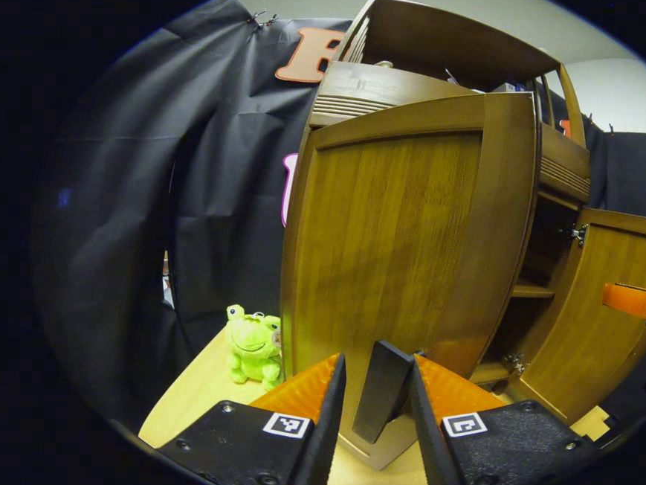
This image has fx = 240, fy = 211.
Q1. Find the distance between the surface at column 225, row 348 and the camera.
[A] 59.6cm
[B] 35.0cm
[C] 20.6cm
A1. [A]

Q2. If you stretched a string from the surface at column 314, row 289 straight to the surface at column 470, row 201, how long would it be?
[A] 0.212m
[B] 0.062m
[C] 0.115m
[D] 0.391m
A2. [A]

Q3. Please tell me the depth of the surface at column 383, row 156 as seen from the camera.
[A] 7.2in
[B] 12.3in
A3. [A]

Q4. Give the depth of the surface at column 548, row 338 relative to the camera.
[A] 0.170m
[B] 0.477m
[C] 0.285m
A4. [C]

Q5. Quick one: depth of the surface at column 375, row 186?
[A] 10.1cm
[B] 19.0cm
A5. [B]

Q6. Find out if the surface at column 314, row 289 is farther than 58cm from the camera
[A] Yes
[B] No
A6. [B]

